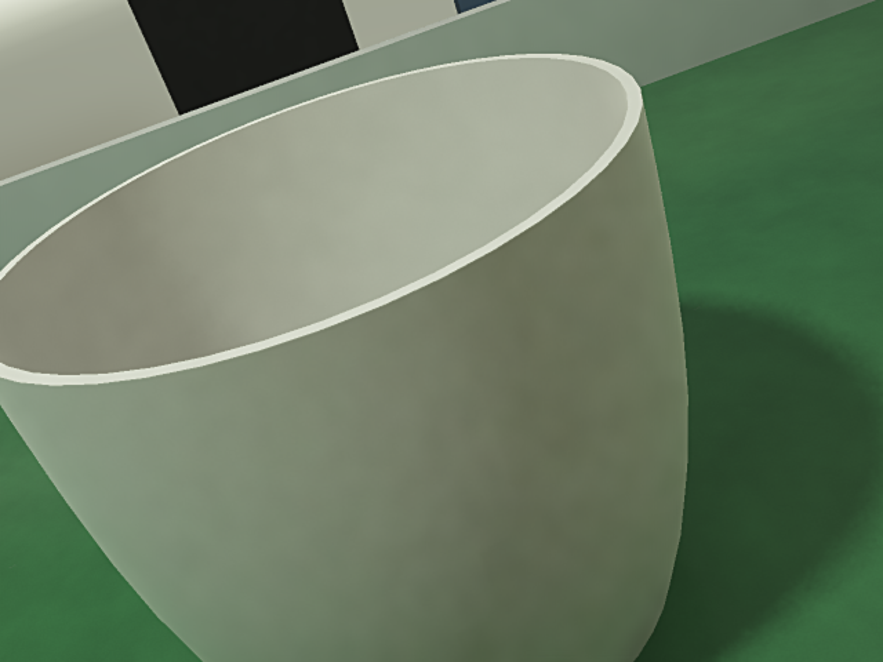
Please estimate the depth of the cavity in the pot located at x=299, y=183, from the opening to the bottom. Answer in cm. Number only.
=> 16.8
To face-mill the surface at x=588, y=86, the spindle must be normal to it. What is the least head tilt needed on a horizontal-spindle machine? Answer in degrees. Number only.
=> 0
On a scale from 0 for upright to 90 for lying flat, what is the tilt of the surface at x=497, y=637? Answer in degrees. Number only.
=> 10
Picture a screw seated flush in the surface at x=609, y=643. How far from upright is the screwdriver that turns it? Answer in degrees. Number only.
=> 75
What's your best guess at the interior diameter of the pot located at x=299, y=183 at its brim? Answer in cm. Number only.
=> 20.4
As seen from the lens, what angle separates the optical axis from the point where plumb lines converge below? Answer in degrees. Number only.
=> 62
